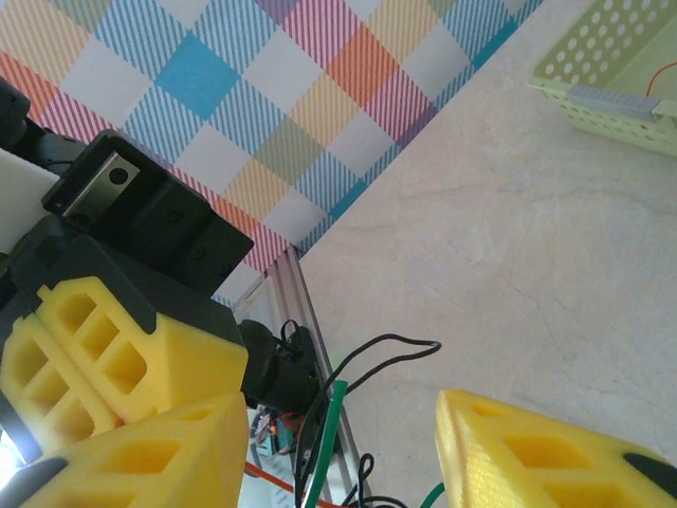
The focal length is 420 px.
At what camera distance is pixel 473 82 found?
0.61 metres

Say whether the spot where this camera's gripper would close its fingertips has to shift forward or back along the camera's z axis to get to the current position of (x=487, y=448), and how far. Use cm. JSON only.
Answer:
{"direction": "back", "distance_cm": 2.7}

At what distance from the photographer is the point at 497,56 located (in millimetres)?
602

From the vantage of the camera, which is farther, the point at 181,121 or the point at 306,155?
the point at 306,155

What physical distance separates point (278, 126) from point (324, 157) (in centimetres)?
9.3

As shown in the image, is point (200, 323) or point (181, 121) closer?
point (200, 323)

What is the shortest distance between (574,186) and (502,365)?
0.19 meters

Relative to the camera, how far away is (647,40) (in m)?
0.41

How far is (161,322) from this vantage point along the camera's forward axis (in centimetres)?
10.4

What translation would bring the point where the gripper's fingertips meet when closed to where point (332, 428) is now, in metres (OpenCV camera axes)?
(-0.002, 0.101, 0.234)

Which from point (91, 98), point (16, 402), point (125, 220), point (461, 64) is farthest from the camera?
point (461, 64)

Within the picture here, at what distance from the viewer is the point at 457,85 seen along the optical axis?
693mm

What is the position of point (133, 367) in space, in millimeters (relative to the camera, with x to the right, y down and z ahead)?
(-51, 29, 106)

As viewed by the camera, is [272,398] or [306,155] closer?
[272,398]

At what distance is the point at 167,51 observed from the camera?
22.33 inches

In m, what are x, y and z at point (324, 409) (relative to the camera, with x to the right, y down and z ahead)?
(-0.011, 0.183, 0.495)

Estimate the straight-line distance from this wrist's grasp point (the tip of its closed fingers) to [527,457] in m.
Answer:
0.04

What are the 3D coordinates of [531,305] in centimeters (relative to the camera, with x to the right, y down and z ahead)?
(17.8, 4.5, 37.2)

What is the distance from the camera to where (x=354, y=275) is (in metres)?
0.59

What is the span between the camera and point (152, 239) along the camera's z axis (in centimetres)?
15.1

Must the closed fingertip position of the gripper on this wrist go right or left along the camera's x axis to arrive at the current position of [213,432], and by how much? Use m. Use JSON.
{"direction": "left", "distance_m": 0.023}

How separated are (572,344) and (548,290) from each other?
0.180 feet

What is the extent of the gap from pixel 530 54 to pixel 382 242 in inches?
12.55

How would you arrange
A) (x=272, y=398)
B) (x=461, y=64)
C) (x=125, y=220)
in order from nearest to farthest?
1. (x=125, y=220)
2. (x=272, y=398)
3. (x=461, y=64)

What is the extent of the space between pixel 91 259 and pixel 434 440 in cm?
34.6

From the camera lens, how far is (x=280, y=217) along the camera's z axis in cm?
74.7

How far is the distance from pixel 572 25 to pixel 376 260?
33.3 cm
